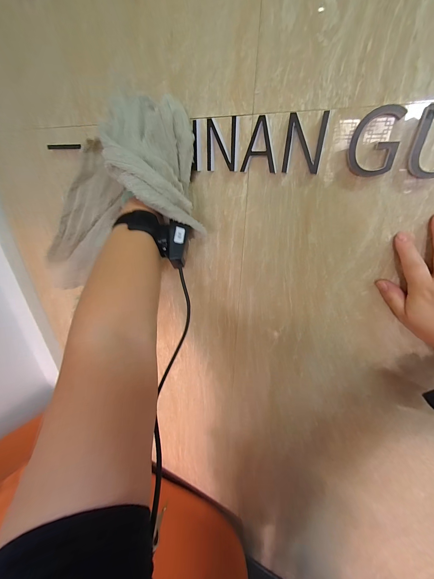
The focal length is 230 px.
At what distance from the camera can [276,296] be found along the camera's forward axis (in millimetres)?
402

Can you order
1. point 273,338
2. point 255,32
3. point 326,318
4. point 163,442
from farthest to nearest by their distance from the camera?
1. point 163,442
2. point 273,338
3. point 326,318
4. point 255,32

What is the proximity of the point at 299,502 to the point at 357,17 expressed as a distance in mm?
960

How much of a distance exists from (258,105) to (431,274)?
29.7 centimetres

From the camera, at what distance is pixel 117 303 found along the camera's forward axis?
0.236 meters

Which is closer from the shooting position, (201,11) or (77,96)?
(201,11)

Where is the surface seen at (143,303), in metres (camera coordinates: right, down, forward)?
(-0.084, 0.016, 0.260)

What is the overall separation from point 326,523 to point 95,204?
97.4cm

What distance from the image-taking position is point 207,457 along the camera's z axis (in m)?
0.747

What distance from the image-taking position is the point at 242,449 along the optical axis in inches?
25.43

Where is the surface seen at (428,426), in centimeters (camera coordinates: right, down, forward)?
(34.7, 22.5, 37.2)

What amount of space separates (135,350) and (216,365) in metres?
0.341

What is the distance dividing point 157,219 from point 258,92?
0.669 feet

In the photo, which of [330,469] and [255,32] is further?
[330,469]

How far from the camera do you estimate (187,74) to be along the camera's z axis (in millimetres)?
305

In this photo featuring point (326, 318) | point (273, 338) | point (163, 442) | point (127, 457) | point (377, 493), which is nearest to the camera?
point (127, 457)

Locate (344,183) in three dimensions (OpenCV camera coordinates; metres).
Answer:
(0.162, -0.134, 0.286)

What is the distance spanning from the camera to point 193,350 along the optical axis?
0.559 meters

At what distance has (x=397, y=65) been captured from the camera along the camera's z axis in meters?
0.226

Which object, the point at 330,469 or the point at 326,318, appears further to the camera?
the point at 330,469

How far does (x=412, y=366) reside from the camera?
1.133 feet

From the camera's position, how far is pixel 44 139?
452mm

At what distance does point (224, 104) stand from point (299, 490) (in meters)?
0.876
